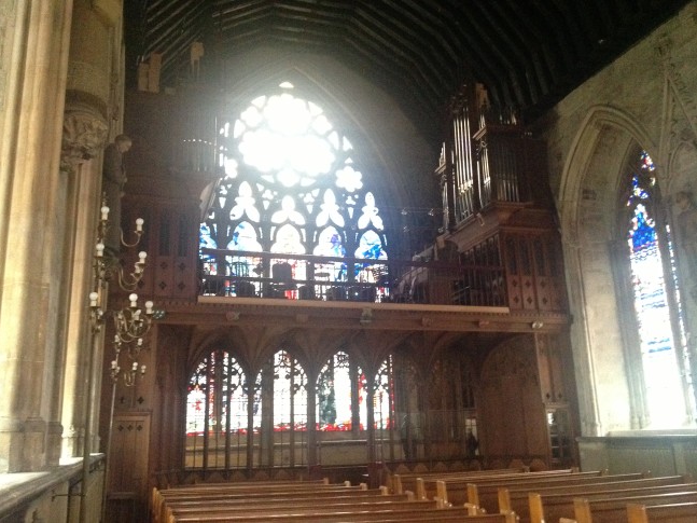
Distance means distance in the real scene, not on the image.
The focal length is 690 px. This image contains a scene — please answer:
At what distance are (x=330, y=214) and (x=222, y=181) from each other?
2.74 metres

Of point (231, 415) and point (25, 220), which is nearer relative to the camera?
point (25, 220)

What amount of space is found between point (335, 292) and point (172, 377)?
333 cm

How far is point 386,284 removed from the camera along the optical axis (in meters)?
13.6

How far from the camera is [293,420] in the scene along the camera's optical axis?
41.9 ft

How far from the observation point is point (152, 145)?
39.9 feet

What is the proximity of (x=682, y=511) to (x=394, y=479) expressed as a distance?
4.51 meters

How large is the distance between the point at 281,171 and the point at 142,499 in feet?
29.4

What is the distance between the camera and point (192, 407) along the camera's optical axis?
12943mm

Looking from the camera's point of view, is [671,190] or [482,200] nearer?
[671,190]

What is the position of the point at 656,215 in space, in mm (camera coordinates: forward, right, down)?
(11950, 5345, -803)

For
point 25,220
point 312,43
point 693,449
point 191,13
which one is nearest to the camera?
point 25,220

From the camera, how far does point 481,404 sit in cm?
1368

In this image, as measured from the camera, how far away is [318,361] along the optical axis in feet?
43.3

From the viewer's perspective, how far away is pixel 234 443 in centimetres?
1351

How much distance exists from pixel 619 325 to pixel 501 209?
9.91 ft

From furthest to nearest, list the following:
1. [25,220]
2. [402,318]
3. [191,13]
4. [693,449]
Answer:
[191,13] > [402,318] > [693,449] > [25,220]

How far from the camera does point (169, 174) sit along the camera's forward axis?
11.7 metres

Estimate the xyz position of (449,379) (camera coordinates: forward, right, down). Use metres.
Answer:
(13.87, 2.04, 2.37)

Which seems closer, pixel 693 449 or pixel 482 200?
pixel 693 449

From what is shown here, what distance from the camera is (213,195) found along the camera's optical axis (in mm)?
15045

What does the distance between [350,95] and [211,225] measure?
16.8 ft

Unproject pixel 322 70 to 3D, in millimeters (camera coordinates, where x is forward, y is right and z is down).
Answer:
(17640, -662, -4885)
